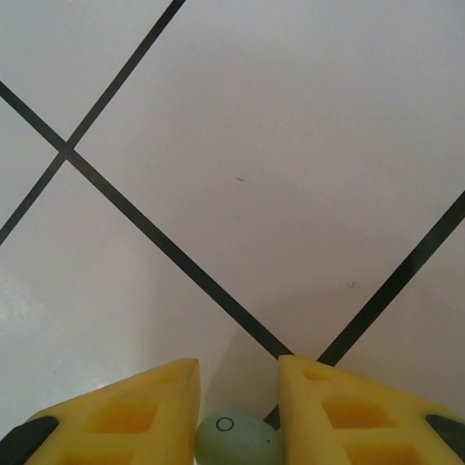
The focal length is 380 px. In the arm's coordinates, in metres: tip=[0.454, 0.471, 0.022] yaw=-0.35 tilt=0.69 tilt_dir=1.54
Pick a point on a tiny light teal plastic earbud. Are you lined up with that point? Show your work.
Tiny light teal plastic earbud: at (236, 442)
Going straight down, the gripper lands at: (243, 375)
Gap right in the picture ≈ 0.001 m
Gap up in the picture ≈ -0.012 m
Picture right, in the arm's axes = (cos(yaw), sin(yaw)) = (cos(-0.35), sin(-0.35)) = (0.939, -0.343)
Picture up, in the arm's axes = (-sin(yaw), cos(yaw)) = (0.343, 0.939)
Move = gap right * picture right + gap up * picture up = 0.001 * (0.939, -0.343) + (-0.012) * (0.343, 0.939) = (-0.003, -0.012) m
Goal = tip + move = (0.454, 0.471) + (-0.003, -0.012) = (0.451, 0.459) m
Length of the move = sqrt((-0.003)^2 + (-0.012)^2) = 0.012 m
Lined up (within 0.02 m)? 0.012 < 0.02, so yes
